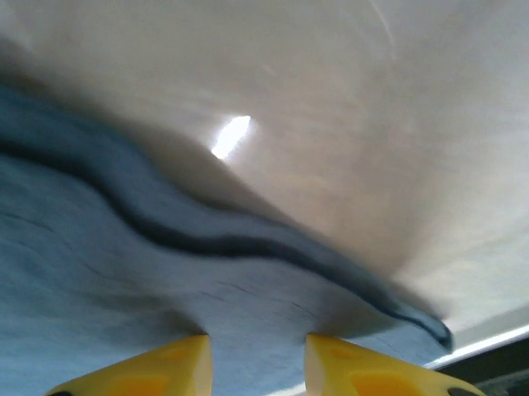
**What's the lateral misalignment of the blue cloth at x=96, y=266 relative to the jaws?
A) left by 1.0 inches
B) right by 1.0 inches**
A

